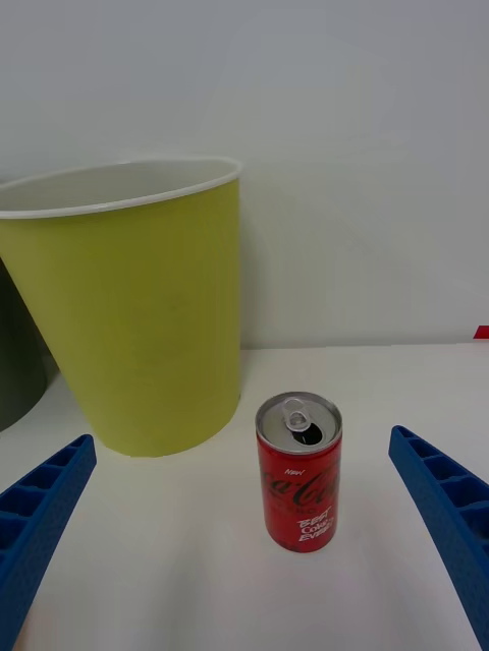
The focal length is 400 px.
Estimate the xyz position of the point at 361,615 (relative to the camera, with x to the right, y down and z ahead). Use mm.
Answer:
(72, 176, 240)

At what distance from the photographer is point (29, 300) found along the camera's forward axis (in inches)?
11.52

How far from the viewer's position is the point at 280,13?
33.5 centimetres

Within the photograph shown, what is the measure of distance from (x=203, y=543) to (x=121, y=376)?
0.137 metres

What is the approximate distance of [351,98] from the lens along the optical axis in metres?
0.362

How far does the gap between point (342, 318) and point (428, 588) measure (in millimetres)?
289

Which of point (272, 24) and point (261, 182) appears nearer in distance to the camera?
point (272, 24)

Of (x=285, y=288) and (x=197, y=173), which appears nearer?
(x=197, y=173)

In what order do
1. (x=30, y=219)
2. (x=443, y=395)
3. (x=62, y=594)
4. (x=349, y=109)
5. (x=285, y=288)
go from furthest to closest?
(x=285, y=288) → (x=443, y=395) → (x=349, y=109) → (x=62, y=594) → (x=30, y=219)

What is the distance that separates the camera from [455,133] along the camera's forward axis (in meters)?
0.370

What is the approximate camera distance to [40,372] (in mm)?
452

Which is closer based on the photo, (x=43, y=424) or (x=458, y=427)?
(x=458, y=427)

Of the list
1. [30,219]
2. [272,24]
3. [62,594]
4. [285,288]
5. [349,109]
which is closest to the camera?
[30,219]

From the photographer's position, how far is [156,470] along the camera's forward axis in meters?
0.349

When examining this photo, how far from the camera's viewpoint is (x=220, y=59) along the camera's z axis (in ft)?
1.164

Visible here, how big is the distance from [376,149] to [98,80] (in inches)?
10.65

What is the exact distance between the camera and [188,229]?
0.854 feet

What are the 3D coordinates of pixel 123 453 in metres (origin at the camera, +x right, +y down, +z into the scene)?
(-0.110, 0.117, 0.367)

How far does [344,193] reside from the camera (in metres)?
0.404

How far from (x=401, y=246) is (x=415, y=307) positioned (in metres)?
0.080

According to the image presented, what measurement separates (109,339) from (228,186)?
13.8 centimetres

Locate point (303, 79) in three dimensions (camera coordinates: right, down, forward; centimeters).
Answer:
(5.4, -22.3, 35.8)

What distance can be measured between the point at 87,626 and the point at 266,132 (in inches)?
16.34
